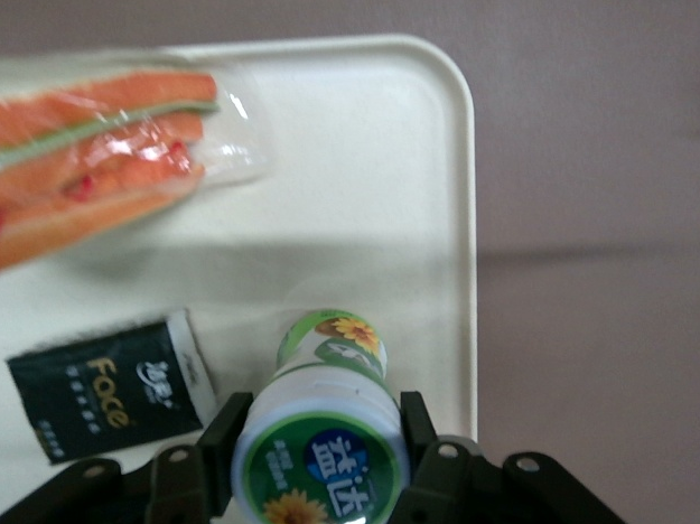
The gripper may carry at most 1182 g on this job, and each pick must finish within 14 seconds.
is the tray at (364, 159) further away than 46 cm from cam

no

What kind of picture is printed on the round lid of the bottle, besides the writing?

A yellow flower

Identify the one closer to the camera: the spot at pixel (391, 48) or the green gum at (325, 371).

the green gum at (325, 371)

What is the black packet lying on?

The black packet is lying on the white tray.

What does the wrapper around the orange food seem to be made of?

It seems to be made of clear plastic.

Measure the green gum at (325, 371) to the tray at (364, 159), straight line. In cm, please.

10.5 cm

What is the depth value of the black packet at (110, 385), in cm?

18.6 cm

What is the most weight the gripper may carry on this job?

1182 g

